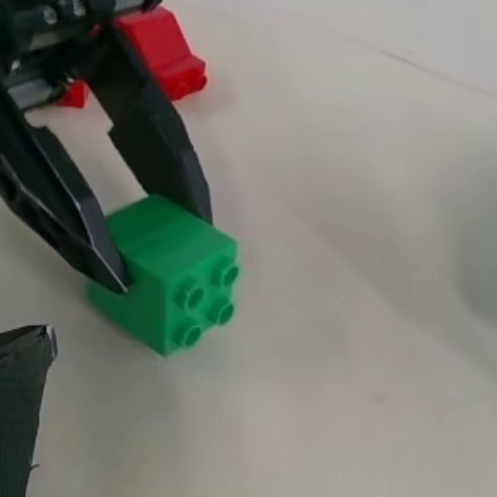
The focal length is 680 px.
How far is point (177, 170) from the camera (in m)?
0.227
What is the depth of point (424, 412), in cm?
22.6
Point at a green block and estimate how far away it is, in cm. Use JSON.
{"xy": [180, 259], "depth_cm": 20.5}
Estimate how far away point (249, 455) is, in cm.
20.4
